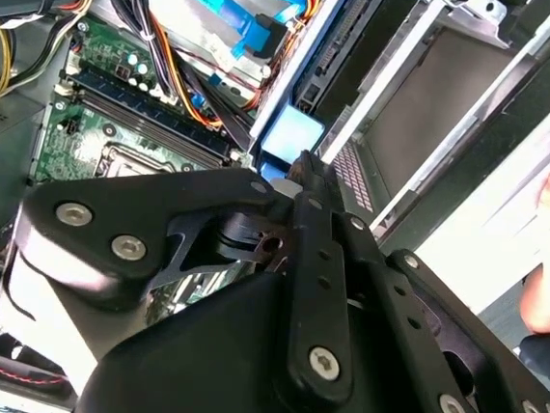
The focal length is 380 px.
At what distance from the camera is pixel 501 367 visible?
0.301 feet

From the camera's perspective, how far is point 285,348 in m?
0.066

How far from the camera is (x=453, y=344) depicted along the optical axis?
10.4 cm

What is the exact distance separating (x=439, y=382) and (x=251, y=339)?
3.7cm

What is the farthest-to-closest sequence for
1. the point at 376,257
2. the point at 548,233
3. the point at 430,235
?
1. the point at 548,233
2. the point at 430,235
3. the point at 376,257

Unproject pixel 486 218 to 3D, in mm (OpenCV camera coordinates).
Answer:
(224, 13, 396)

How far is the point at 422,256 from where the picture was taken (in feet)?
1.394

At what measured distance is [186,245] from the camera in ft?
0.332

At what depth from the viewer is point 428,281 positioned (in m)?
0.114

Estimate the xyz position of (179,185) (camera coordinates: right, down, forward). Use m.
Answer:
(-0.024, -0.005, 0.099)

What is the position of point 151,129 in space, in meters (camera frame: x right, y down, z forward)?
(-0.106, -0.066, 0.331)

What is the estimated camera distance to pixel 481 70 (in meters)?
0.208

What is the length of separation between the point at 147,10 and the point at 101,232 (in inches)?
8.32

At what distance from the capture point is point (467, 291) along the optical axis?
1.484 ft

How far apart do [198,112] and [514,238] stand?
35.7cm

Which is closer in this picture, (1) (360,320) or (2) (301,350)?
(2) (301,350)

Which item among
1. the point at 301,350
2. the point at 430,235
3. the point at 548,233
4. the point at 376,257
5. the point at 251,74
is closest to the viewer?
the point at 301,350

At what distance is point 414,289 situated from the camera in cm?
11.3

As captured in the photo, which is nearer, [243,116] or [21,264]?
[21,264]

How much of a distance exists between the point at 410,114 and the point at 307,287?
23.0cm

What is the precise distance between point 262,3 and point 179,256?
10.03 inches

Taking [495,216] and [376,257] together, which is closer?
[376,257]

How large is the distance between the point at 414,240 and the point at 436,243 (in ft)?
0.795
